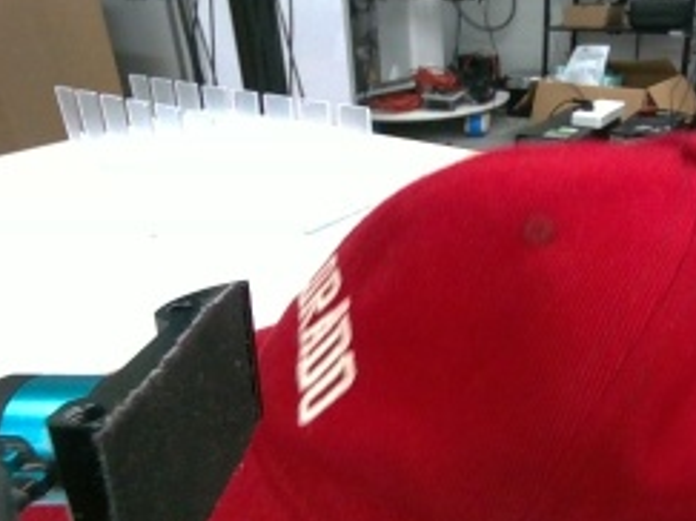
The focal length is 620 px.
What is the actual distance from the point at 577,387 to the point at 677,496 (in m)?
0.028

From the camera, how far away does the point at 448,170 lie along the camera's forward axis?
0.538 feet

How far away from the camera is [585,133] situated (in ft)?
5.376

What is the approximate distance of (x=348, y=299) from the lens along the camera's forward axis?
0.166m

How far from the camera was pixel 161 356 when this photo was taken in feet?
0.253

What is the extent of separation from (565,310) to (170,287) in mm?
260

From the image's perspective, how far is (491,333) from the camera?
13.5 centimetres

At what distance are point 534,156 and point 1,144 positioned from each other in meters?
2.048

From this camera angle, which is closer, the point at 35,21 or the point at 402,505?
the point at 402,505

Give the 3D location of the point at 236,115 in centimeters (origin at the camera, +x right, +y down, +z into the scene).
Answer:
(-8.4, -11.2, 50.9)

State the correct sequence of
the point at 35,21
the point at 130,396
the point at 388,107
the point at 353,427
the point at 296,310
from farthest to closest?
the point at 388,107, the point at 35,21, the point at 296,310, the point at 353,427, the point at 130,396

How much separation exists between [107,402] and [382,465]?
0.278 feet

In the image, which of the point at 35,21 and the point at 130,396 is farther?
the point at 35,21

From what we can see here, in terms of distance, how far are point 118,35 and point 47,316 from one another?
2.421m

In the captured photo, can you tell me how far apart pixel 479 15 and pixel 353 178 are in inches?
135.50

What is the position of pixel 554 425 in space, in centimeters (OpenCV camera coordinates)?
(4.2, 3.3, 12.0)

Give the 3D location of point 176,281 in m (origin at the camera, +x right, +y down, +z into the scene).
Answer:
(-0.090, 0.012, 0.351)

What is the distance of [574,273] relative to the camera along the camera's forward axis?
130 millimetres

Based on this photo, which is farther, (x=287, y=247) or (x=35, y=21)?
(x=35, y=21)

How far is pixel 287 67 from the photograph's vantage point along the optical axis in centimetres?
163.7

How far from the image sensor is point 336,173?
0.448m

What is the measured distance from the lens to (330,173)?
45.2 centimetres

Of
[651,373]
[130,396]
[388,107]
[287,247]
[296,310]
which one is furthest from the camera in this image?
[388,107]
